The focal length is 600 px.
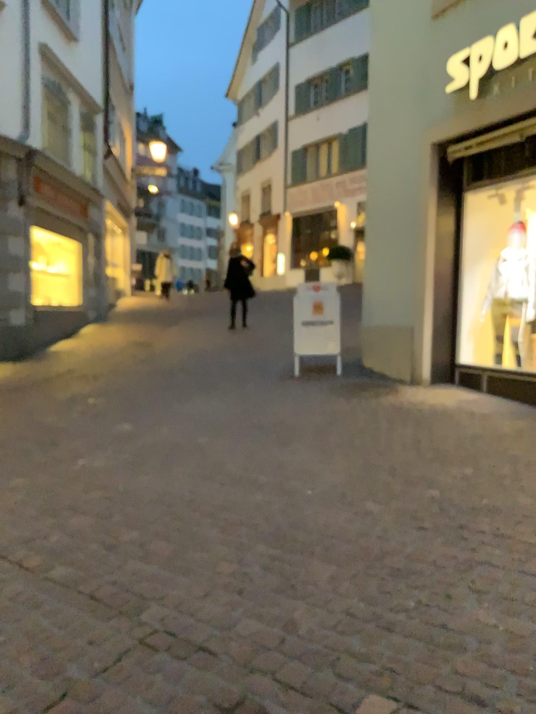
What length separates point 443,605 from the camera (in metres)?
2.21

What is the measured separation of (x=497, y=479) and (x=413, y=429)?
1144 mm

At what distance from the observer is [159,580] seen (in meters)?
2.53

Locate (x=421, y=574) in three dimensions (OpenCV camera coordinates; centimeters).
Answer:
(63, 91, 244)

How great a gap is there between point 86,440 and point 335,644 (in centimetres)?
308

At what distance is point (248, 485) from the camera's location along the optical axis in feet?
11.7

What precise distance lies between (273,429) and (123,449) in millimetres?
1137

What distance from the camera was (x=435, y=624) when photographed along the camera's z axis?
2092 mm

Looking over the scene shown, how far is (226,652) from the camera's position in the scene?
2023 mm

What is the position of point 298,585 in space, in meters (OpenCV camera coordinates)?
(0.13, 0.95, 2.41)

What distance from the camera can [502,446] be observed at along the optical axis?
4.02m

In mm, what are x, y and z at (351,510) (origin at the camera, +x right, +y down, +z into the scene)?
(438, 833, 3111)

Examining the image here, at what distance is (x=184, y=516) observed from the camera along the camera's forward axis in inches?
125

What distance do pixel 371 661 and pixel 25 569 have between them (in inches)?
64.2

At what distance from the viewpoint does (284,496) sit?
336 cm

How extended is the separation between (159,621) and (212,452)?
2037mm

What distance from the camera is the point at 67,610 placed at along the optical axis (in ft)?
7.70

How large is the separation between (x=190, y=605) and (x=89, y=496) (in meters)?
1.45
